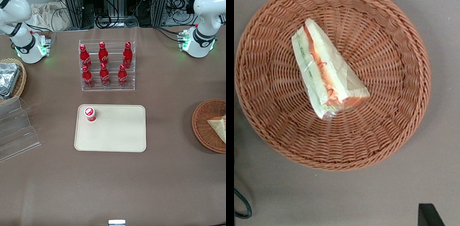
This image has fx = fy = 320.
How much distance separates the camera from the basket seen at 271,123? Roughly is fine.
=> 52 cm
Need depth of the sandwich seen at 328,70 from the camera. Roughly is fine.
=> 43 cm
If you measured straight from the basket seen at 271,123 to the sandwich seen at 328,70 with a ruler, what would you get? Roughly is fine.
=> 15 cm
